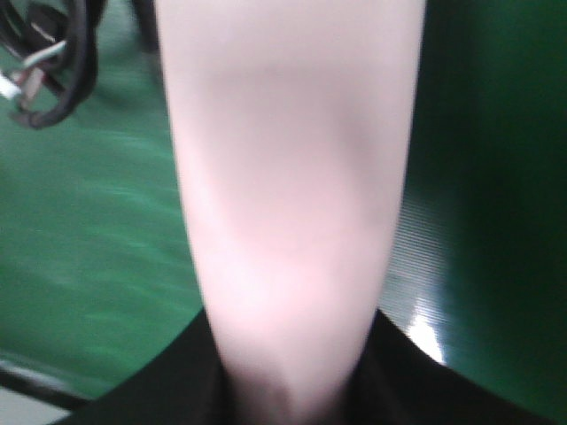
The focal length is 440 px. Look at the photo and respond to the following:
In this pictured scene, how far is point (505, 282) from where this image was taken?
14.0 centimetres

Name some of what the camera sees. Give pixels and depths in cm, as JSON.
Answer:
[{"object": "long pinkish-beige plastic broom", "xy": [292, 177], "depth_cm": 7.5}]

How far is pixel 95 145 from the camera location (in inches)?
5.69

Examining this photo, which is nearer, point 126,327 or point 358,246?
point 358,246

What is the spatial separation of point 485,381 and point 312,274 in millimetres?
116

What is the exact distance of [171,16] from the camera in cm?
7.2

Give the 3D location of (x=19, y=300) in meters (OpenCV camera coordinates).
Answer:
(-0.109, 0.042, 0.181)

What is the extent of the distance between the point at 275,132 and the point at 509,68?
0.252 feet

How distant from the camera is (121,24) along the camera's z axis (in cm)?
12.3

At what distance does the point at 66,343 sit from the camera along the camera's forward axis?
18.7 cm

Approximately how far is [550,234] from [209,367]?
0.109 m

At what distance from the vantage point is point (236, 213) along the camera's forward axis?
0.078 m

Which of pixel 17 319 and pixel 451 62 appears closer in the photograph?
pixel 451 62

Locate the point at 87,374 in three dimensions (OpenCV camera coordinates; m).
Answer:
(-0.086, 0.077, 0.193)

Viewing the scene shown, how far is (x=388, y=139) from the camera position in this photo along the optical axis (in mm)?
81

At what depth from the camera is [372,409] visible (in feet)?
0.245

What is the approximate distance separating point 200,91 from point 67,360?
16.8 centimetres

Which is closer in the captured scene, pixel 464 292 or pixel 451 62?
pixel 451 62
